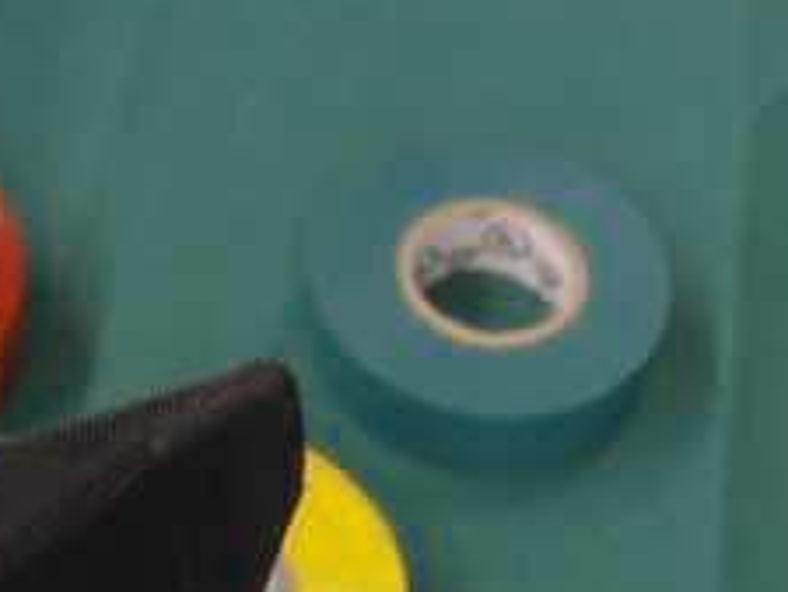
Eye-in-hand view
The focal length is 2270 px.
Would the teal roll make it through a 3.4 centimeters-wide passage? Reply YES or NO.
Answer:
NO
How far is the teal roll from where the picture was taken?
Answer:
41.8 centimeters
